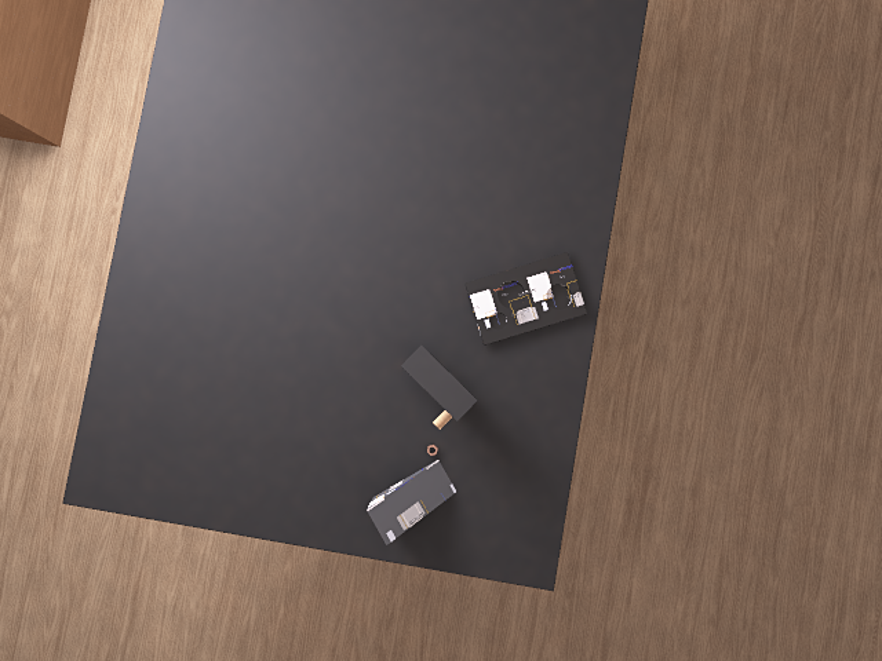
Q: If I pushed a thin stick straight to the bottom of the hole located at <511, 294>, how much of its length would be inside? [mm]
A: ~10 millimeters
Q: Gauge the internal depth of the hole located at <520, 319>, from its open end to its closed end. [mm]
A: ~4 millimeters
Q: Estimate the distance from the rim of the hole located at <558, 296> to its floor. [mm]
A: ~8 millimeters
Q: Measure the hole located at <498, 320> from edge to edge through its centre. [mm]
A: ~29 millimeters
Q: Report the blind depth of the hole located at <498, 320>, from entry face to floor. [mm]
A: ~6 millimeters
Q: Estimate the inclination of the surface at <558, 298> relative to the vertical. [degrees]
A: ~90°
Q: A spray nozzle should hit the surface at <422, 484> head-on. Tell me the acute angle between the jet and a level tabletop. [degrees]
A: ~54°
